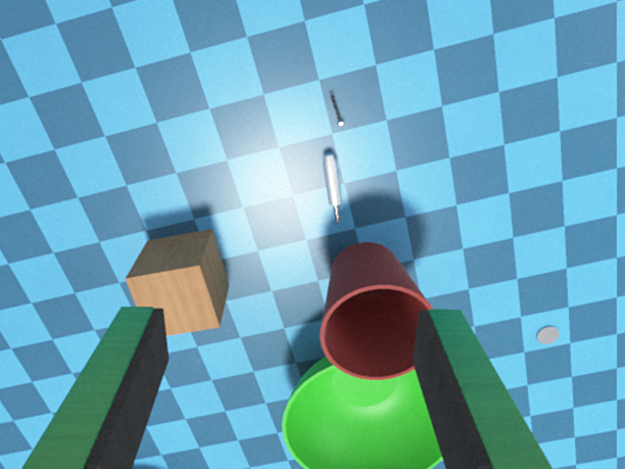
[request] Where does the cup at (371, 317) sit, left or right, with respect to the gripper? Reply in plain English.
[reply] For alignment with the cup at (371, 317), the direction of travel is right.
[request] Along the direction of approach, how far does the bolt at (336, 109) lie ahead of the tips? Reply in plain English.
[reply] Along the gripper's pointing direction, the bolt at (336, 109) lies ahead of the fingertips by 259 millimeters.
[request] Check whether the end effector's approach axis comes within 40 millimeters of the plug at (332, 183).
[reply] No.
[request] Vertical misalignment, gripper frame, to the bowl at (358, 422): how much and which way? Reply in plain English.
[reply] In the gripper frame, the vertical correction needed to align with the bowl at (358, 422) is 316 millimeters down.
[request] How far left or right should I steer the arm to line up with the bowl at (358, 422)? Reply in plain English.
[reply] Taken left-right from the claw, the bowl at (358, 422) is located 62 millimeters to the right.
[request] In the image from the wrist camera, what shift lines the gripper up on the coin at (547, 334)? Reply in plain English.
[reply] Along its own axes, the gripper should go toward the coin at (547, 334) by 231 millimeters to the right and 215 millimeters down.
